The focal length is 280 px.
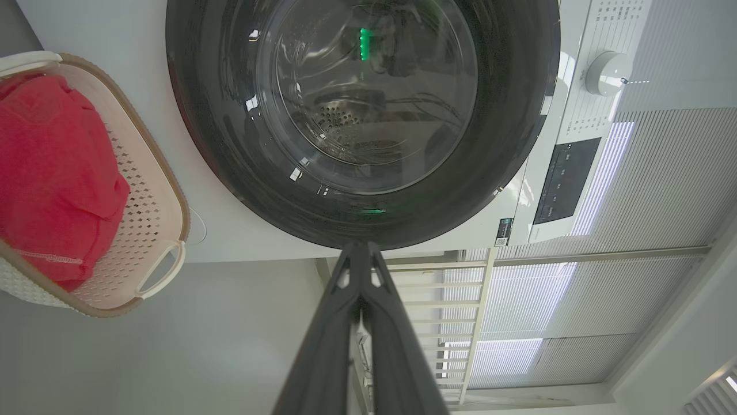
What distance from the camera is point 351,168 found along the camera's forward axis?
0.482 meters

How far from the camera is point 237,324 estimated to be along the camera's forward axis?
2.867 feet

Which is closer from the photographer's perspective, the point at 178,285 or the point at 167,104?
the point at 167,104

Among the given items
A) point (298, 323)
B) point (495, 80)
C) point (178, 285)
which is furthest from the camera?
point (298, 323)

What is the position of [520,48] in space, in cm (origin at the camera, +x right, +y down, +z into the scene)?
(17.5, -20.2, 31.9)

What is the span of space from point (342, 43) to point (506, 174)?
0.967 feet

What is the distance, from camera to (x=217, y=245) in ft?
1.774

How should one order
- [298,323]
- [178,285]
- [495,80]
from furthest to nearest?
1. [298,323]
2. [178,285]
3. [495,80]

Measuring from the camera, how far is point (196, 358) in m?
0.685

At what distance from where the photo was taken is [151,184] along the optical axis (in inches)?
17.51

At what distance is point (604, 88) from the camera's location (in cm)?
36.0

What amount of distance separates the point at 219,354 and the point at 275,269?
409 mm

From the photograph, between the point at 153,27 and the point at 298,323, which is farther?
the point at 298,323

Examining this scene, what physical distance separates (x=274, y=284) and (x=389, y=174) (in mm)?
854

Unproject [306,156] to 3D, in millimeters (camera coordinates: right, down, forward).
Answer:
(-106, -108, 466)

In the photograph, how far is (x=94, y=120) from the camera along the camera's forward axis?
0.311 m

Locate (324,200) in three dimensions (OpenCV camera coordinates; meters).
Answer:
(-0.079, -0.037, 0.487)

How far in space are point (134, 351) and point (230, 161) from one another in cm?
42.7

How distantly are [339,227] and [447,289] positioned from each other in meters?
1.583

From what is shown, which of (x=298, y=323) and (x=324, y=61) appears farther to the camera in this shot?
(x=298, y=323)

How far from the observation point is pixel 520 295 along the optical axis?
2.032 meters

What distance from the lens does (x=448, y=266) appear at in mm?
1796

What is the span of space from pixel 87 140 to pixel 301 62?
0.908 feet
